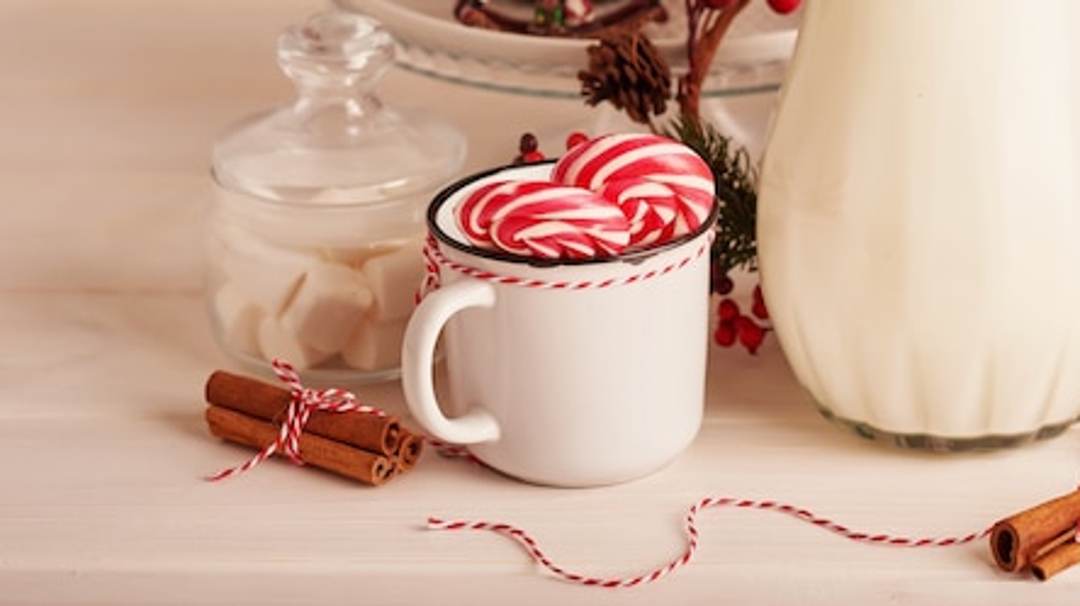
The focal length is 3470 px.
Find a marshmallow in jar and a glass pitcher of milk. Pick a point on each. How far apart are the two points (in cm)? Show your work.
Marshmallow in jar: pixel (324, 212), depth ≈ 110.5 cm
Glass pitcher of milk: pixel (962, 110), depth ≈ 103.6 cm
Offset in the image plane ≈ 20.2 cm
Depth offset = 110.5 − 103.6 = 6.9 cm
Straight-line distance = √(offset in the image plane² + depth offset²) = √(20.2² + 6.9²) = 21.3 cm
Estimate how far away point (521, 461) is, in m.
1.049
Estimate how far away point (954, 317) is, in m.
1.045
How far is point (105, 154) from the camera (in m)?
1.336
